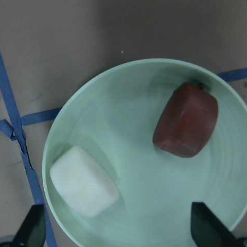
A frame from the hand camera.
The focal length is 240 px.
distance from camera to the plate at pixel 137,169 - 0.23 m
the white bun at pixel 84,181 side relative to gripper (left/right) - left
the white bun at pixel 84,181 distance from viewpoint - 0.20 m
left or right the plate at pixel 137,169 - right
